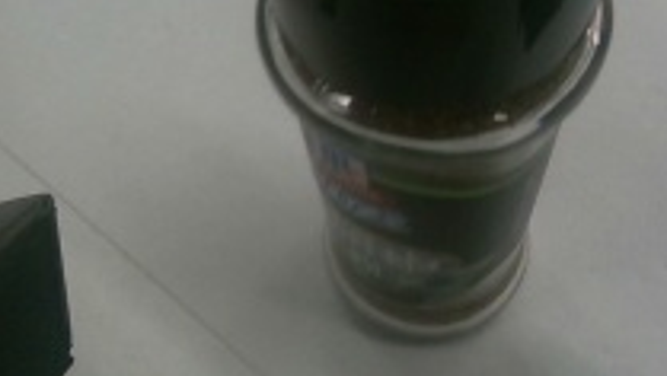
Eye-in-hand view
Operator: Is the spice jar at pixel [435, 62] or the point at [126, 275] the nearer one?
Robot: Looking at the spice jar at pixel [435, 62] and the point at [126, 275], the camera sits closer to the spice jar at pixel [435, 62].
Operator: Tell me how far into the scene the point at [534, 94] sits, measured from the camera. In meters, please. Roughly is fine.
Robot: The point at [534, 94] lies at roughly 0.07 meters from the camera.
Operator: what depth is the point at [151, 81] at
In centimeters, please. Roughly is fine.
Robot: The depth of the point at [151, 81] is 18 centimeters.
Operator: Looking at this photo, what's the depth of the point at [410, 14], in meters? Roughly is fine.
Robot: Seen from the camera, the point at [410, 14] lies at a depth of 0.06 meters.
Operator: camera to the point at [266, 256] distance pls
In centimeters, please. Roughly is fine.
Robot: The z-distance from the camera to the point at [266, 256] is 16 centimeters.
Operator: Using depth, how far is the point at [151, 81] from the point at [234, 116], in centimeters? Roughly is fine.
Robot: The point at [234, 116] lies at a distance from the point at [151, 81] of about 3 centimeters.
